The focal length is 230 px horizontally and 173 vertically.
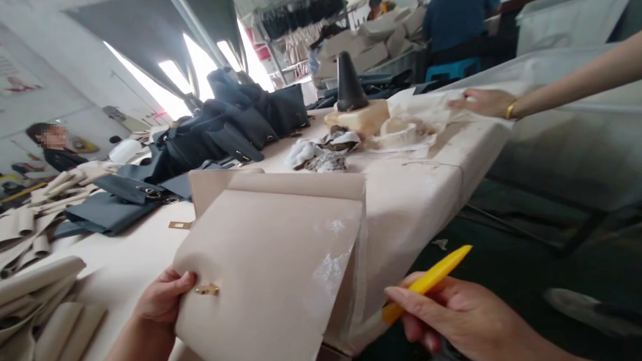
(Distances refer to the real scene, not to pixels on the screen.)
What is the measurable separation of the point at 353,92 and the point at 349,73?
0.150 feet

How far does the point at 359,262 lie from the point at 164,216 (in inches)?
24.09

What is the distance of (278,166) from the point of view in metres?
0.701

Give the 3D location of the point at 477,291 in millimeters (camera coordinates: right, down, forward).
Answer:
(120, 114, 182)

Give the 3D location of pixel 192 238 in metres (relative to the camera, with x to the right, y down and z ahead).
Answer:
(-0.154, 0.091, 0.253)

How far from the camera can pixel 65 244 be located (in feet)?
2.114

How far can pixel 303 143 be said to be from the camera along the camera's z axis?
635 mm

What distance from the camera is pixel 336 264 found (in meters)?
0.199

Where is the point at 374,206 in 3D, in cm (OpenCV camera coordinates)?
(8.6, 6.0, 39.6)

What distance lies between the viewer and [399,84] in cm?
132.4

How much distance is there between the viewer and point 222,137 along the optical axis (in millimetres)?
697

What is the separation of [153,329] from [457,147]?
61.1 centimetres

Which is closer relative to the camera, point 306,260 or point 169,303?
point 306,260

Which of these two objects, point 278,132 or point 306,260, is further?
point 278,132

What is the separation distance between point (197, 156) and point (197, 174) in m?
0.552

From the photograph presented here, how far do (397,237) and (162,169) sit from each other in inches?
39.35

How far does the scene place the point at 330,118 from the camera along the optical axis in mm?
613

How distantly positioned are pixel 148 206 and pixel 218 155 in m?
0.408

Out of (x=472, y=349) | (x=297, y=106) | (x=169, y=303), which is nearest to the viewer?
(x=472, y=349)

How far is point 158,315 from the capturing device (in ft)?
0.711

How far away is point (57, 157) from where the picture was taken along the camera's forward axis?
1863 millimetres

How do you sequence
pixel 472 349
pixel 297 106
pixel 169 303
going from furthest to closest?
pixel 297 106, pixel 169 303, pixel 472 349
